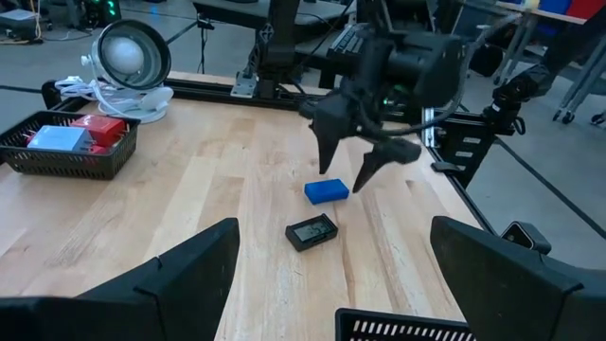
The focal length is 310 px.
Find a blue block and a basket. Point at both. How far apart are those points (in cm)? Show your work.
Blue block: pixel (325, 190), depth ≈ 46.6 cm
Basket: pixel (30, 161), depth ≈ 41.0 cm
Gap across the image ≈ 40.4 cm
Depth gap = 46.6 - 41.0 = 5.6 cm
Total distance = √(gap across the image² + depth gap²) = √(40.4² + 5.6²) = 40.8 cm
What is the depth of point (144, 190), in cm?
43.6
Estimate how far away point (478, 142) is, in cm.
78.8
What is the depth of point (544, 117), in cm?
343.8
